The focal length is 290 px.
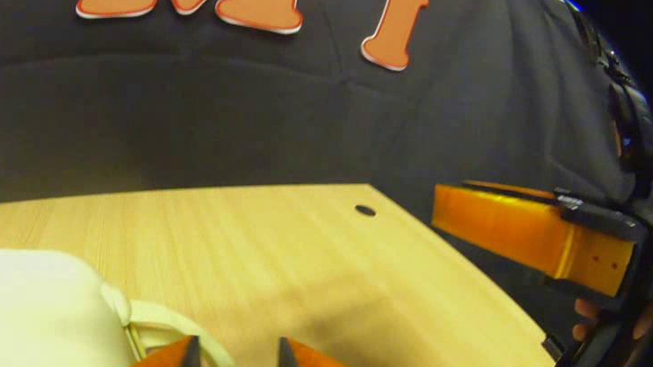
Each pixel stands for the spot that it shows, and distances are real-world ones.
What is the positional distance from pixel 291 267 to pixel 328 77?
0.441m

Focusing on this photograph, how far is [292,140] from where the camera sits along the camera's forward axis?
2.076 ft

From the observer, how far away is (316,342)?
0.315 metres

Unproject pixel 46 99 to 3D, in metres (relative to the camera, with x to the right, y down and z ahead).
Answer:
(-0.440, -0.195, 0.293)

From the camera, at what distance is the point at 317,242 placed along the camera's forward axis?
538 millimetres

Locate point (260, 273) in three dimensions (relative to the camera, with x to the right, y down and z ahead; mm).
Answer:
(-98, 158, 414)

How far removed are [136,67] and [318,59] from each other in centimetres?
34.7

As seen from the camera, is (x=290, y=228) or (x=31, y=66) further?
(x=290, y=228)

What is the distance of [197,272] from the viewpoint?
37.5 cm

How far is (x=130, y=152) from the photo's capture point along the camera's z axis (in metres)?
0.448

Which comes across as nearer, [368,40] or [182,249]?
[182,249]

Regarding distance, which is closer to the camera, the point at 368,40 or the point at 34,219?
the point at 34,219

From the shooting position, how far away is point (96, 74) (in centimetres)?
33.5

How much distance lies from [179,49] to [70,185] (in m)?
0.369

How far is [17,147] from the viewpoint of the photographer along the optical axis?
28.9 centimetres

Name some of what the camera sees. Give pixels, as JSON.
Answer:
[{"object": "cream suitcase", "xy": [3, 334]}]

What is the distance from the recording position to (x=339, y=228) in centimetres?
60.8

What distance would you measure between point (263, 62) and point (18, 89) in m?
0.456
